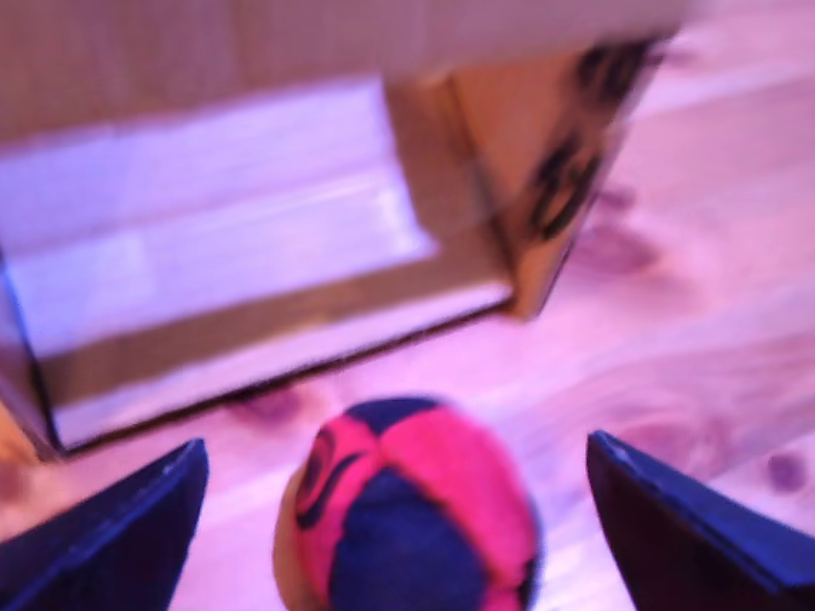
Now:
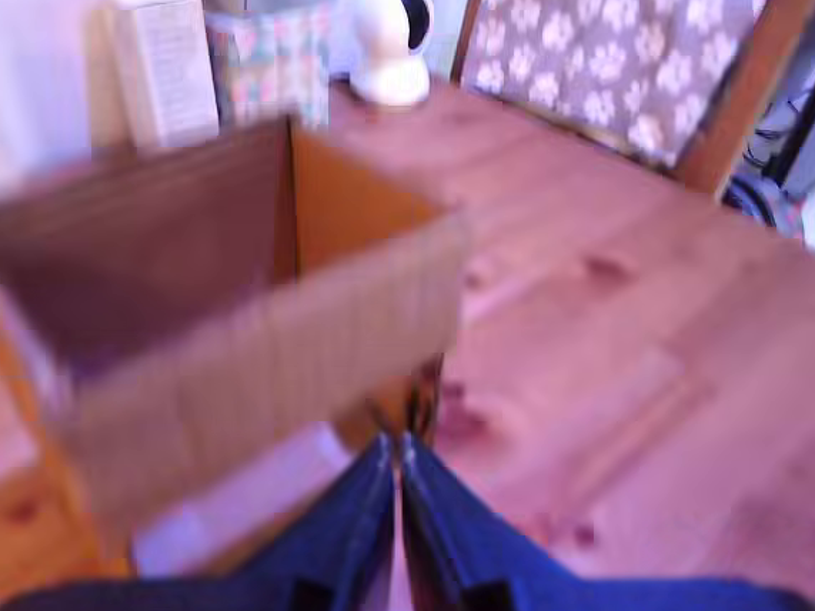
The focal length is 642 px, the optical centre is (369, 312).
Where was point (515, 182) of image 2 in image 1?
out of view
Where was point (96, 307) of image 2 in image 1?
out of view
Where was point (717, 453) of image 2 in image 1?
out of view
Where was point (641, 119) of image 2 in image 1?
out of view
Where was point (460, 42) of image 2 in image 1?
out of view
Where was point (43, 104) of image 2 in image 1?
out of view
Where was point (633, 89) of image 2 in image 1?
out of view
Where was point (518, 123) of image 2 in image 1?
out of view
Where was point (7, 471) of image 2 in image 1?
out of view
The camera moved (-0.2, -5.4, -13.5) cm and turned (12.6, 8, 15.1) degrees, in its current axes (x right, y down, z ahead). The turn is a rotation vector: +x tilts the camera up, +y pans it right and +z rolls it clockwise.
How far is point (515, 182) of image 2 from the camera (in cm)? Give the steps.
Same point in image 1: out of view, so can't triangulate
Estimated depth ≈ 57.2 cm
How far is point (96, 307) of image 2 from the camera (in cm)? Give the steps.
Same point in image 1: out of view, so can't triangulate
Estimated depth ≈ 26.9 cm
